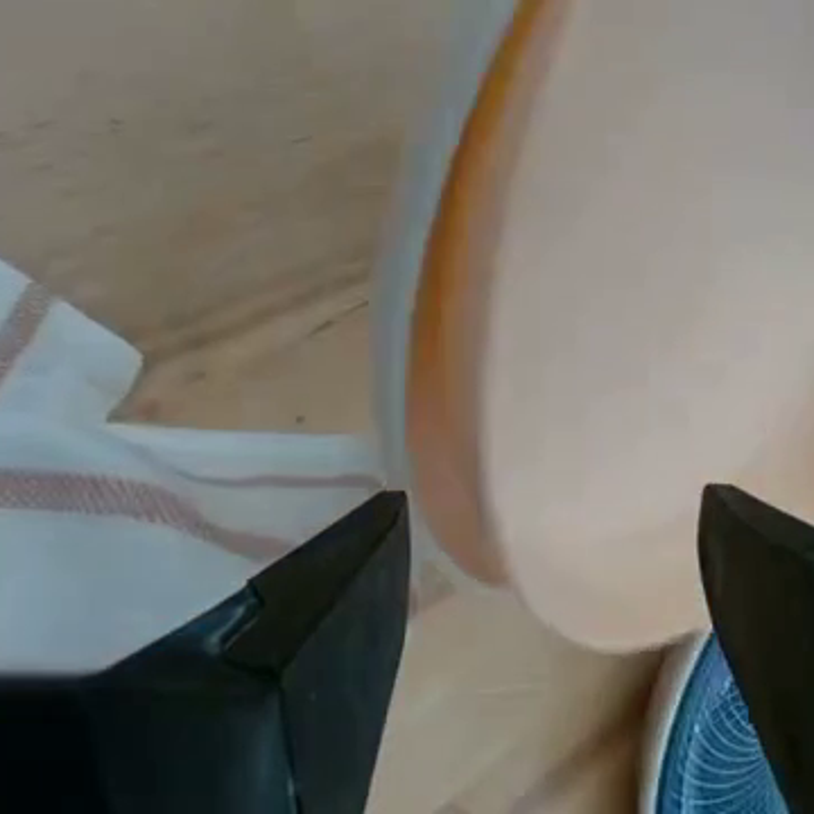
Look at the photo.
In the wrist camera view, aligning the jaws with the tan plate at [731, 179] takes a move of 47 mm to the right and 46 mm up.
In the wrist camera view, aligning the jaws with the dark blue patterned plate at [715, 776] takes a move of 98 mm to the right and 218 mm down.
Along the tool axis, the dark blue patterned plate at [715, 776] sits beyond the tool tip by 155 mm.
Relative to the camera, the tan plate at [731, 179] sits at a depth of 164 mm.
